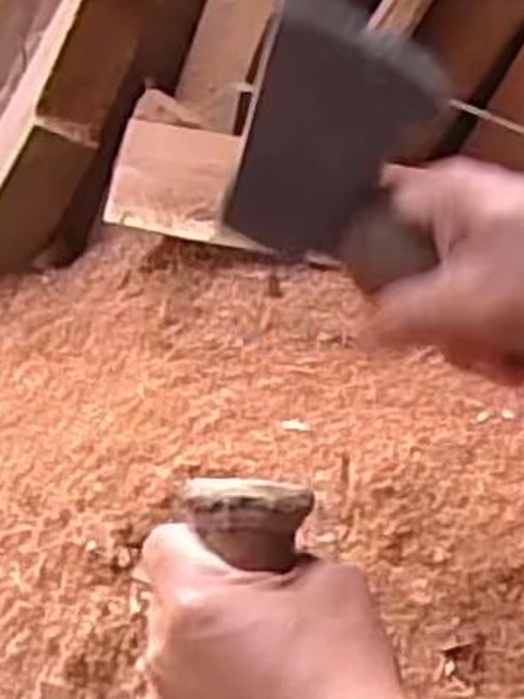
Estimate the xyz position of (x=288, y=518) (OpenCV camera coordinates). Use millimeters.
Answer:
(10, 68, 448)

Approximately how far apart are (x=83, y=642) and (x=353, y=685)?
1.630ft

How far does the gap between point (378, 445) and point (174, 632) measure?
44.0 centimetres

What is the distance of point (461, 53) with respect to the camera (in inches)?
38.69

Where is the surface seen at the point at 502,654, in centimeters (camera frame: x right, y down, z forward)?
(16.4, 20.9, 76.3)

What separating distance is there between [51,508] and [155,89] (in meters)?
0.447

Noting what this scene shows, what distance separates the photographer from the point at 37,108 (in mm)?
1109

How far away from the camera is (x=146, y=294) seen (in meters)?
1.046

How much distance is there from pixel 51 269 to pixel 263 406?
384 mm

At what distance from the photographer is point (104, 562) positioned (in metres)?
0.880

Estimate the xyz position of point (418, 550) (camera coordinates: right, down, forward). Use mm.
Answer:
(110, 142, 784)

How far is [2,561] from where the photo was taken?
969mm

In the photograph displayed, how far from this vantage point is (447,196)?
0.458 meters

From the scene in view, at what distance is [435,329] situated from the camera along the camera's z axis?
0.461 meters

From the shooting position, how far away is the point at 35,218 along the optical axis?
3.922 ft

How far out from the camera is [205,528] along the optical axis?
1.471 ft
